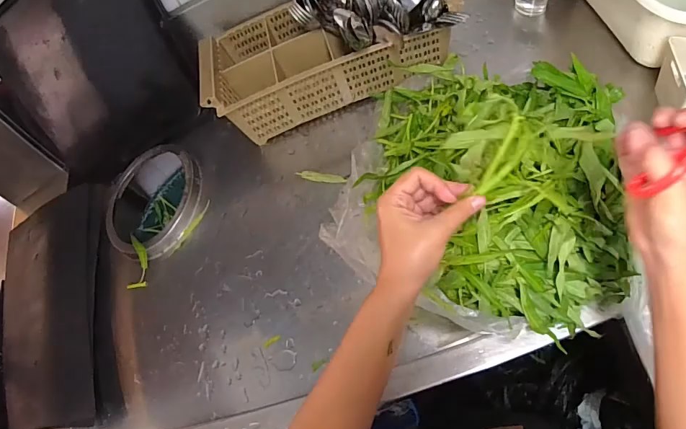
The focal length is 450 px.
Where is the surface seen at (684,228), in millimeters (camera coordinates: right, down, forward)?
(239, 7, 247)

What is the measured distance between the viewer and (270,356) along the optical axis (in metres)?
0.606

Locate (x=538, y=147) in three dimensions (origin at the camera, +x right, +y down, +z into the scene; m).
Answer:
(0.228, -0.083, 0.486)

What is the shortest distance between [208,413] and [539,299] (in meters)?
0.496

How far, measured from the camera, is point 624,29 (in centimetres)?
60.3

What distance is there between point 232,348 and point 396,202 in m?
0.375

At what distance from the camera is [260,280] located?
26.12 inches

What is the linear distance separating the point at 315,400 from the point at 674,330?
1.031 feet

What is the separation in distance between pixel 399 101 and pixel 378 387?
0.460 metres

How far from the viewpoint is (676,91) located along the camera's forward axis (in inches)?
19.78

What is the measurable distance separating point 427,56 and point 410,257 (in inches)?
16.42

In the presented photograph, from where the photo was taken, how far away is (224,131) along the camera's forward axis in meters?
0.805

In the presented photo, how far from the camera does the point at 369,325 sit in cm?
38.2

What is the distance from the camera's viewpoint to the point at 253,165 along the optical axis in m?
0.753

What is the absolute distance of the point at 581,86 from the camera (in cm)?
52.0

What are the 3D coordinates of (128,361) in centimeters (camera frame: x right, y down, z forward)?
(-37.9, 23.0, 66.2)

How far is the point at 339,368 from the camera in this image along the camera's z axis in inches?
14.98
